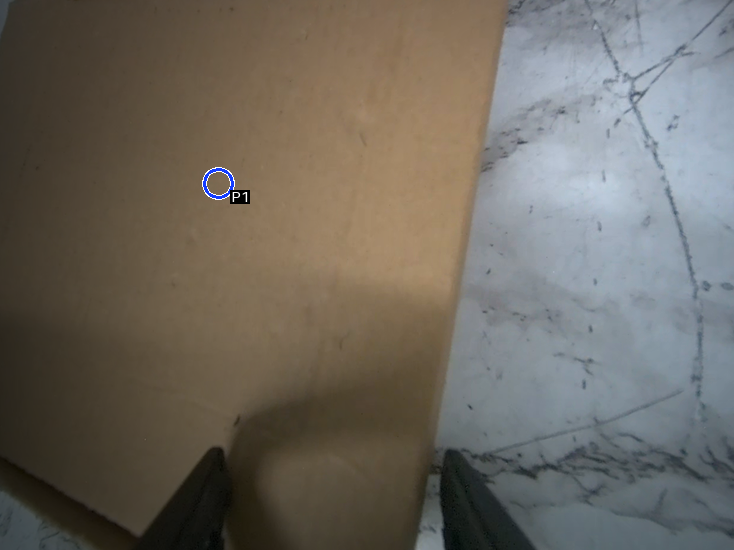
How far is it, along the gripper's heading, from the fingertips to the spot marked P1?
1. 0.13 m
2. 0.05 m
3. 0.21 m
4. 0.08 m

2

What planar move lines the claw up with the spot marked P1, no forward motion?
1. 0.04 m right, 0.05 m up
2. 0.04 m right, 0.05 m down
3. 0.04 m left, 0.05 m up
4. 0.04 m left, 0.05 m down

3

